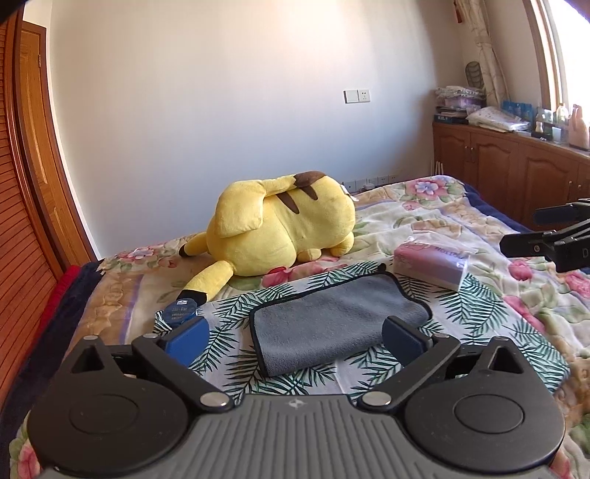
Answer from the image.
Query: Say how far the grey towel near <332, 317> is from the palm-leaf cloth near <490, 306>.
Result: 30.1 cm
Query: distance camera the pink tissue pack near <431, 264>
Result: 48.1 cm
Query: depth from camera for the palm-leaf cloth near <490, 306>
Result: 40.8 cm
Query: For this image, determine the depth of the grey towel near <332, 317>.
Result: 45.4 cm
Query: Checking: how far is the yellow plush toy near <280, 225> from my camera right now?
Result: 63.4 cm
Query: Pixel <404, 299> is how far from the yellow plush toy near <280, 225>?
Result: 32.4 cm
